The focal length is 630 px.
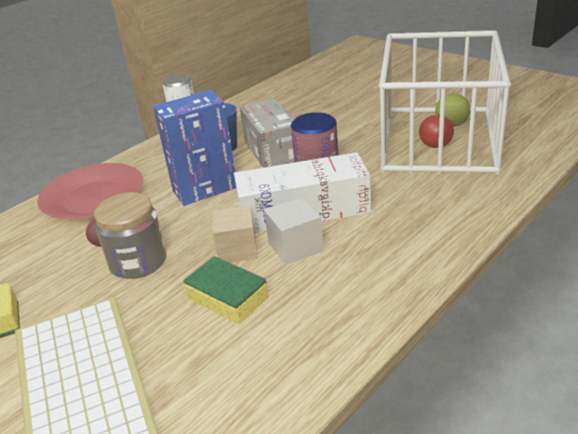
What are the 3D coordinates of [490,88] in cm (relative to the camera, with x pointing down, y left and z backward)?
(-23.1, -36.4, -113.7)

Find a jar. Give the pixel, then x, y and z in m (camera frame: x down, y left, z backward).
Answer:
[129,235], at (0.024, 0.213, -0.845)

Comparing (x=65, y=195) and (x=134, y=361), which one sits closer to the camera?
(x=134, y=361)

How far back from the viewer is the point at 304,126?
99.3 cm

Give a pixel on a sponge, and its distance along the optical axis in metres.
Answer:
(226, 289), 0.805 metres

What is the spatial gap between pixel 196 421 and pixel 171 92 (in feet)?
2.104

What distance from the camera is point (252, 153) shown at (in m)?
1.164

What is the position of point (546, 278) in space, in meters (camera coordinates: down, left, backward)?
(0.184, -0.766, -1.875)

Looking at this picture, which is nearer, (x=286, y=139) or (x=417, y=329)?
(x=417, y=329)

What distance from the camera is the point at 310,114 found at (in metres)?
1.027

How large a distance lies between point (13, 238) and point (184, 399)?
1.541 feet

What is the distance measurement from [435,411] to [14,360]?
106.0 cm

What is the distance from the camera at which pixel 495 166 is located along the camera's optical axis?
1032 millimetres

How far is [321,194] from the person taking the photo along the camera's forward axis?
0.938 metres

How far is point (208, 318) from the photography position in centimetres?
81.3

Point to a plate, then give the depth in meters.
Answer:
(87, 189), 1.104 meters

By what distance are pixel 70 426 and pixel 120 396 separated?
5.9 cm

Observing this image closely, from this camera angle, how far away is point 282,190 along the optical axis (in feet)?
3.029

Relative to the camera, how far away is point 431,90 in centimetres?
131.9

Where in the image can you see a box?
(268, 132)

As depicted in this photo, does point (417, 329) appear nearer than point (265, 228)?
Yes
